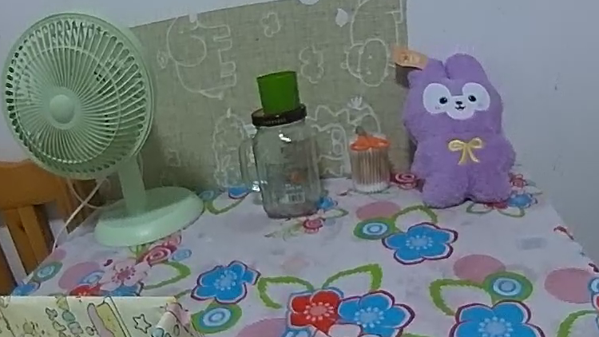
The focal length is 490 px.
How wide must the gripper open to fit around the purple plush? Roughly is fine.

121mm

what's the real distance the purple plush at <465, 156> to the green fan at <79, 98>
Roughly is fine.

481mm

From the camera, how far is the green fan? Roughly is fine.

495mm

